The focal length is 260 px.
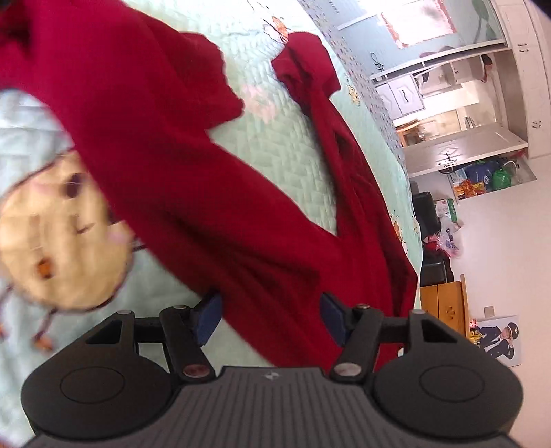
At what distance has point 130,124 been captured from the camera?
0.099 m

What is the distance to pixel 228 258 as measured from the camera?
0.476ft

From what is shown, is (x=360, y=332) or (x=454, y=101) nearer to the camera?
(x=360, y=332)

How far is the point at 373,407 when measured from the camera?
4.5 centimetres

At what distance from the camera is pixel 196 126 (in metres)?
0.135

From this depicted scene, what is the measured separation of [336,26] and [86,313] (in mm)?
2389

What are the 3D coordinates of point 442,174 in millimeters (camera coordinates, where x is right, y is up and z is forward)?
(1881, 648, 2316)

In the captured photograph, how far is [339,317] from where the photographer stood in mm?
102

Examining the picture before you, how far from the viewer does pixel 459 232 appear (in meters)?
1.852

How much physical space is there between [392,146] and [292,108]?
3.019ft

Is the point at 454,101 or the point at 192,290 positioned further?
the point at 454,101

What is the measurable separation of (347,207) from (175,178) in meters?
0.227

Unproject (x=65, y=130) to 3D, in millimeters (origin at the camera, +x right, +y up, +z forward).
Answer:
(-98, 49, 86)

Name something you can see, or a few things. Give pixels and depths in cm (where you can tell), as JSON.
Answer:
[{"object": "dark red knitted sweater", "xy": [213, 193], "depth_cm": 13.3}, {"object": "mint-green quilted bedspread", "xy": [286, 148], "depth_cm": 25.0}, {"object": "white wardrobe", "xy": [517, 75]}, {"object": "sleeve", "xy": [309, 80], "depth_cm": 28.3}]

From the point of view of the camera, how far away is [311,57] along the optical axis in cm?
28.8

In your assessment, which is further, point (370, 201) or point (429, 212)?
point (429, 212)

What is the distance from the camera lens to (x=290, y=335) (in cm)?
16.5

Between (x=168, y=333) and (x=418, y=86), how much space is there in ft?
8.418
